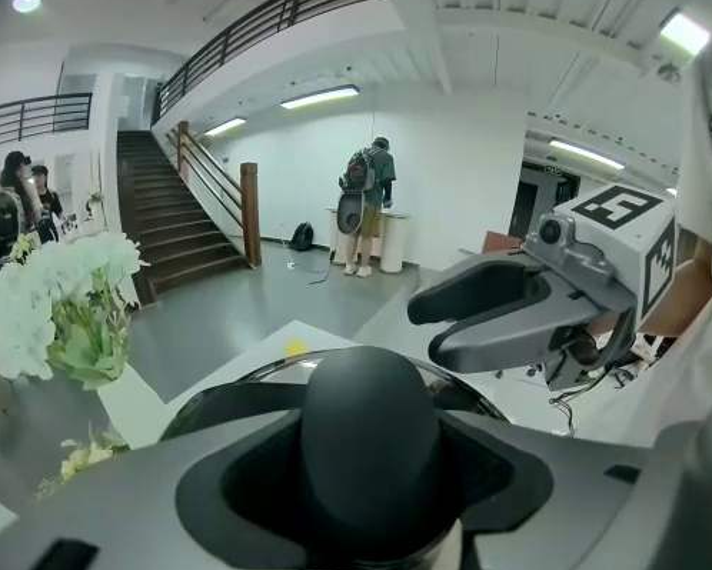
Along the viewing direction, how far away is the spot at pixel (x=185, y=302)?
=> Around 5.6 ft
what depth is the spot at pixel (x=485, y=157) at
=> Around 7.3 ft
What's the distance from my viewpoint to the spot at pixel (x=176, y=210)?
=> Around 8.2 ft
11 ft — is the spot at pixel (x=399, y=316) closer than that to the camera?
=> Yes
Which has more distance from the camera: the spot at pixel (x=239, y=260) or the spot at pixel (x=562, y=245)?
=> The spot at pixel (x=239, y=260)
How far is the spot at pixel (x=195, y=210) from where the picture was taken?
=> Around 8.8 ft
How far apart are the spot at pixel (x=399, y=316) and the spot at pixel (x=562, y=245) in real space, point to point?
=> Around 7.0 ft
